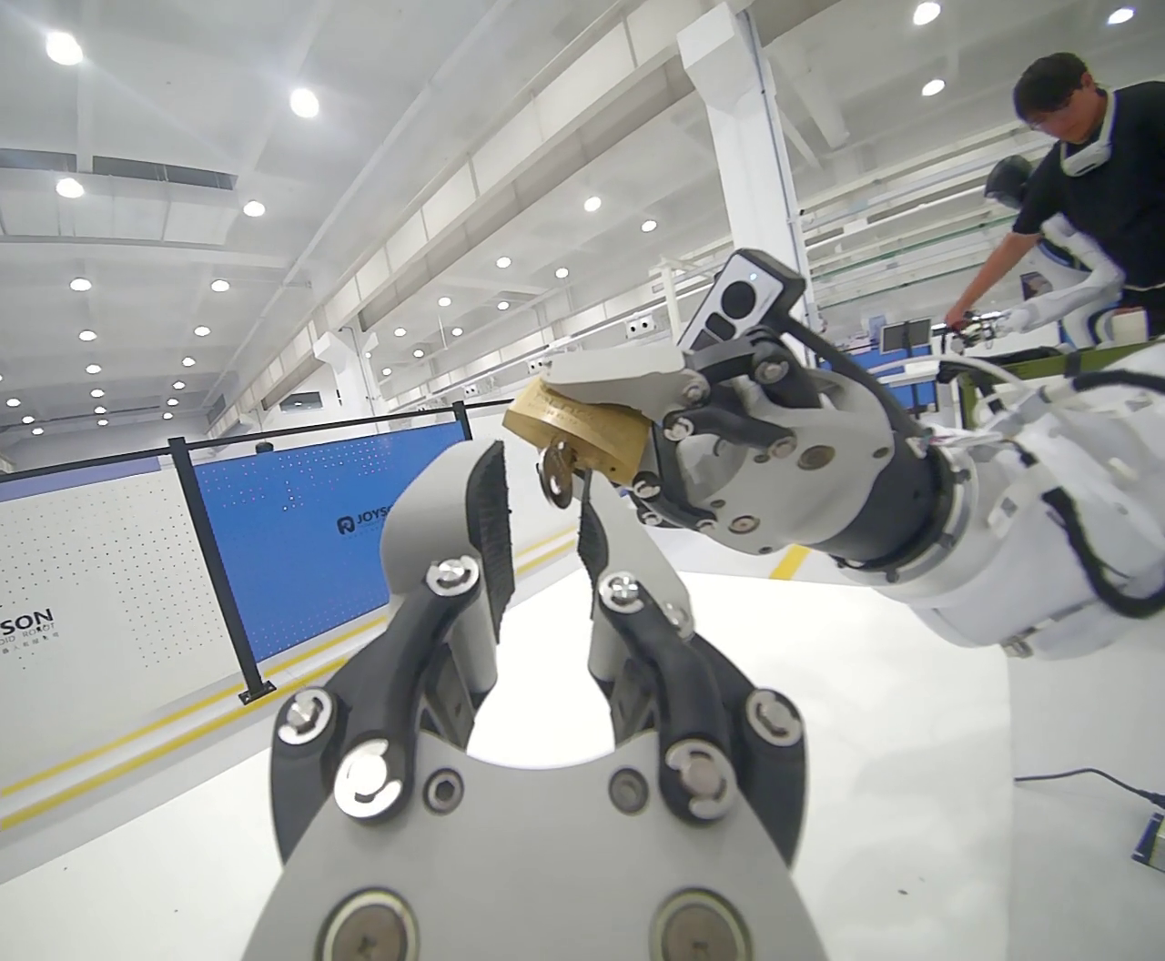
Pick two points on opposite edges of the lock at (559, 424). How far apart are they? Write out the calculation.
Real size ≈ 4.6 cm
Edges: (509, 407), (641, 453)
Apparent size = √((641 − 509)² + (453 − 407)²) = 140 px
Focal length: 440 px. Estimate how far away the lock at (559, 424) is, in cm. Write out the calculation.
Depth = focal length × real size ÷ apparent size = 440 × 4.6 ÷ 140 = 14.5 cm
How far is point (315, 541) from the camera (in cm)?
210.8
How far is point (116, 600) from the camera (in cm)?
155.6
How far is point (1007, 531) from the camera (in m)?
0.148
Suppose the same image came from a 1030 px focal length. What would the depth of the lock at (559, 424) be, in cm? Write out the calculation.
Depth = focal length × real size ÷ apparent size = 1030 × 4.6 ÷ 140 = 33.8 cm
